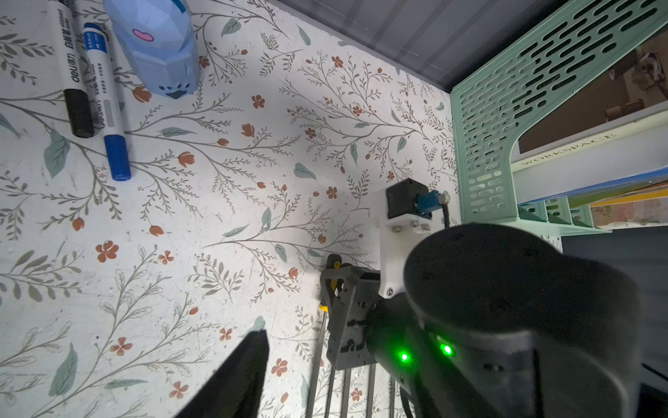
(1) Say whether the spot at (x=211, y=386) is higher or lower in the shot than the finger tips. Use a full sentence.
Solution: The spot at (x=211, y=386) is lower in the shot.
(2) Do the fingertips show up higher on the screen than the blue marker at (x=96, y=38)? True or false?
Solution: False.
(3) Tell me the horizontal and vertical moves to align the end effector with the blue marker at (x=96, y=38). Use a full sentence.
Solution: The gripper is lined up with the blue marker at (x=96, y=38) once it moves 21.9 cm left and 12.2 cm up.
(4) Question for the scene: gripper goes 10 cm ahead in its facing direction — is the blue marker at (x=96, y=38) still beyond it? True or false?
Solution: true
